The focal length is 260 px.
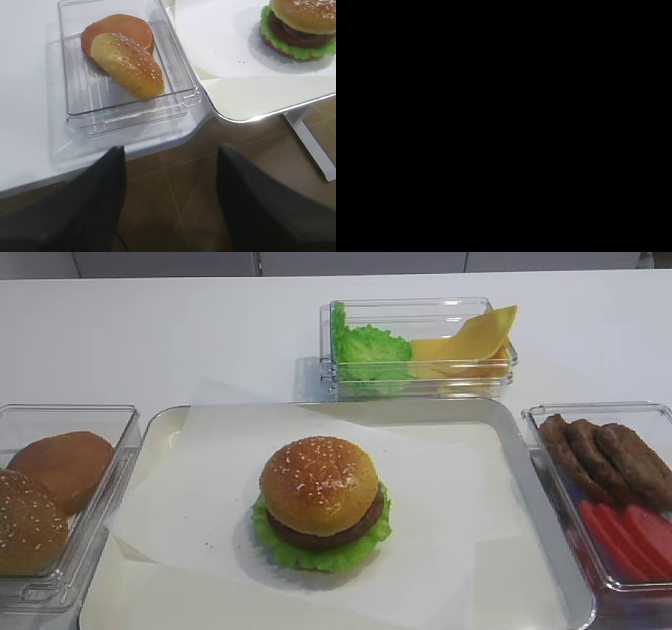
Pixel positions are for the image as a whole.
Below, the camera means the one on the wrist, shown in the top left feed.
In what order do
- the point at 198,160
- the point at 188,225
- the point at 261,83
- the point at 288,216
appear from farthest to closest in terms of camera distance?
the point at 198,160, the point at 188,225, the point at 261,83, the point at 288,216

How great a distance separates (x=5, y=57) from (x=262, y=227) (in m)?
0.393

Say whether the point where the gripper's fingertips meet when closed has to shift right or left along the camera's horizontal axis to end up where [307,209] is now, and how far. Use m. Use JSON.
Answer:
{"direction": "right", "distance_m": 0.035}

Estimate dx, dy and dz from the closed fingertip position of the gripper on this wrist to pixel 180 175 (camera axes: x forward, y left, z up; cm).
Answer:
(94.6, -4.8, -22.8)

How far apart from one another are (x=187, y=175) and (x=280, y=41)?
810mm

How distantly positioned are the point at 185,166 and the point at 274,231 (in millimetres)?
1044

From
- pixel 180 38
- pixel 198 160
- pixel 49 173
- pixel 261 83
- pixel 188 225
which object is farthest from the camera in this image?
pixel 198 160

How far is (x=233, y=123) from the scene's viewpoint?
0.285m

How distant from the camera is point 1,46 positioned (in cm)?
36.6

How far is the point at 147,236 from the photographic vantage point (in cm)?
94.5

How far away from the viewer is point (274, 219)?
62 mm

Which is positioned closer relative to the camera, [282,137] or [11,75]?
[11,75]

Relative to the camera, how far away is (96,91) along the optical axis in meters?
0.322

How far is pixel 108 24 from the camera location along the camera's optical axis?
1.151 ft

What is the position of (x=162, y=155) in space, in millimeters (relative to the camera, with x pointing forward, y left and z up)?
(1114, 24, -177)

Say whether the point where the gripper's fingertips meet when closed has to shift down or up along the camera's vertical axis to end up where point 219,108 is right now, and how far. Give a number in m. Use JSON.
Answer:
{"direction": "up", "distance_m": 0.034}

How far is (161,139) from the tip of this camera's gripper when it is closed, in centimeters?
16.5

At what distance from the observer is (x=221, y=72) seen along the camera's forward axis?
0.337 m

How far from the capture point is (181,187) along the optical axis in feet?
3.418

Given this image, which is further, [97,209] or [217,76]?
[217,76]

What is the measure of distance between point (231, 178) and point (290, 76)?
0.280 m

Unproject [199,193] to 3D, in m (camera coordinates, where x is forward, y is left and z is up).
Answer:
(1.030, -0.124, -0.316)

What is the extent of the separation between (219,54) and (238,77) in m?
0.045

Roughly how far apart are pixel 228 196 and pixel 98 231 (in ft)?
0.165

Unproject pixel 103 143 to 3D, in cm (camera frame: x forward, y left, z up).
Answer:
(28.5, 7.2, -3.2)

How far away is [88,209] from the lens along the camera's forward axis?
0.237 feet

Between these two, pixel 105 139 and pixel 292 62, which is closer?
pixel 105 139
